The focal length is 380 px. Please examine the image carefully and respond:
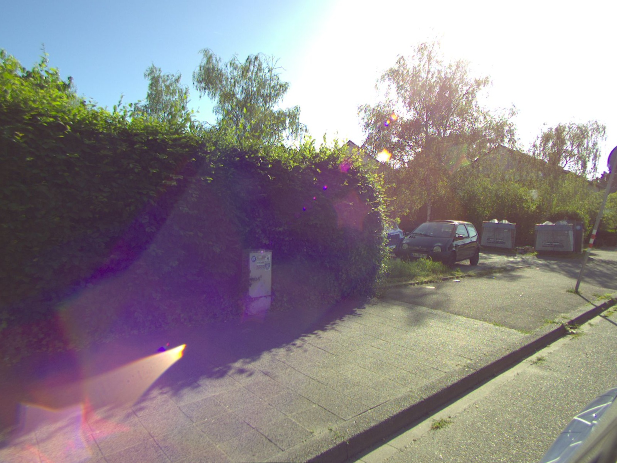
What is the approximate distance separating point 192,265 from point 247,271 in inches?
32.3

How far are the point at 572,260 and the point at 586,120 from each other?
32.4ft

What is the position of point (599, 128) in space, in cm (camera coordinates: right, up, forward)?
(1684, 576, 2357)

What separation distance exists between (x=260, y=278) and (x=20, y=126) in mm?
3360

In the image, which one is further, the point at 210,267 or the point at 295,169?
the point at 295,169

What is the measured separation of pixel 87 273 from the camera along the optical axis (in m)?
4.58

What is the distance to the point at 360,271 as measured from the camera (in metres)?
7.01

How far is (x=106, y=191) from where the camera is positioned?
4121 mm

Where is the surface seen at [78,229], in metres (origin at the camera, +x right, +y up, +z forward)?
(-2.47, 0.02, 3.93)

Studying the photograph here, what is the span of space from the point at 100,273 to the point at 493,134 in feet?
76.7

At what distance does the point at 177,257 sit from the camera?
4651 mm

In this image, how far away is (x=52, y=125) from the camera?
12.6 feet

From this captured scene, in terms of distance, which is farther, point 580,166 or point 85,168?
point 580,166

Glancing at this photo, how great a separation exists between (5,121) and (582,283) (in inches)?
470

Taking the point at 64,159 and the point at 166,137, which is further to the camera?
the point at 166,137

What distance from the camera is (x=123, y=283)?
173 inches

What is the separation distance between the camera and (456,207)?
24.7 m

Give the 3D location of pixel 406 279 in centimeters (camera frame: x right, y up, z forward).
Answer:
(219, -103, 887)

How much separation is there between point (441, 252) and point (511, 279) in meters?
2.00

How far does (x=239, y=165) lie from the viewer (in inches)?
216

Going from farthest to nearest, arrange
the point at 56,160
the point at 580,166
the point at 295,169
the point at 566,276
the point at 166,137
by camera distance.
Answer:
the point at 580,166, the point at 566,276, the point at 295,169, the point at 166,137, the point at 56,160

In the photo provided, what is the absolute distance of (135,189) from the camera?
432 cm

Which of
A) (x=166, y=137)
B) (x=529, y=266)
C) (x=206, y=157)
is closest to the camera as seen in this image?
(x=166, y=137)
